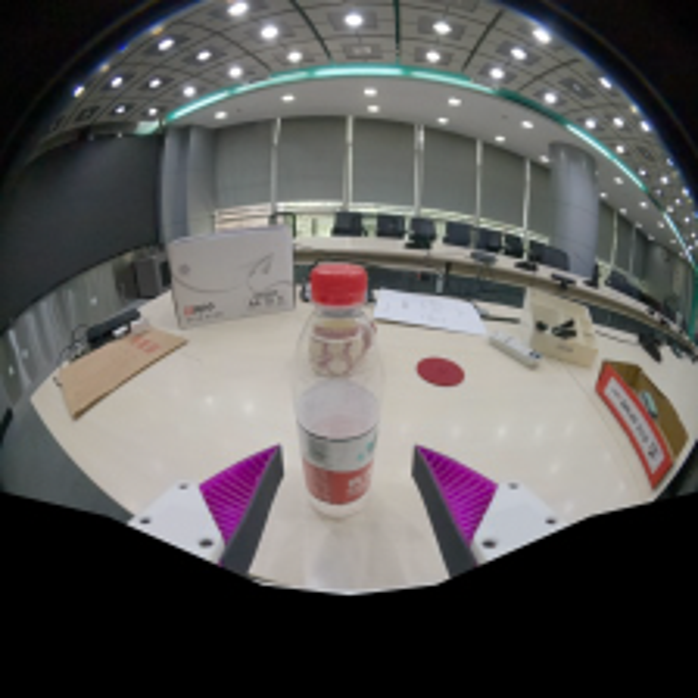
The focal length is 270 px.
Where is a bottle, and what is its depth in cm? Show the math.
Position in the image: (338, 375)
Endpoints: (294, 389), (381, 389)
Span in the image = 381 - 294 = 87 px
True span ~ 5.5 cm
Distance = focal length * true span / span in the image = 270 * 5.5 / 87 = 17.1 cm
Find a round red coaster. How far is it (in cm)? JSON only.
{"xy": [437, 372], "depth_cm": 46.7}
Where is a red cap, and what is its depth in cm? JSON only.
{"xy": [331, 285], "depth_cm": 14.2}
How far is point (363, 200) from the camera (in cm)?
461.6
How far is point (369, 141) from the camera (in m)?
4.040
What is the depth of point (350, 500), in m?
0.212
